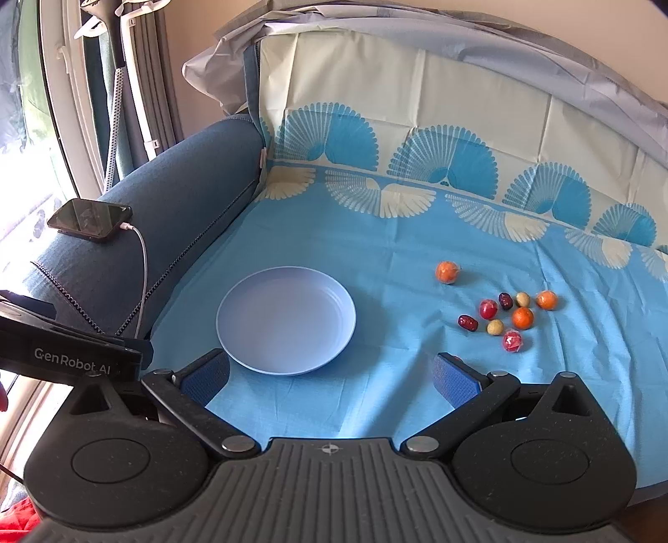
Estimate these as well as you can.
Operator: Where in the image can you see a phone? Write "n/a" for anything that's not in the picture.
Robot: (x=89, y=219)
Operator: Do you see a pale blue plate anywhere?
Robot: yes
Operator: Find a blue sofa armrest. Give the pixel, then the depth in cm. Write "n/a" for anything that's not in the picture.
Robot: (x=166, y=217), 44.8 centimeters
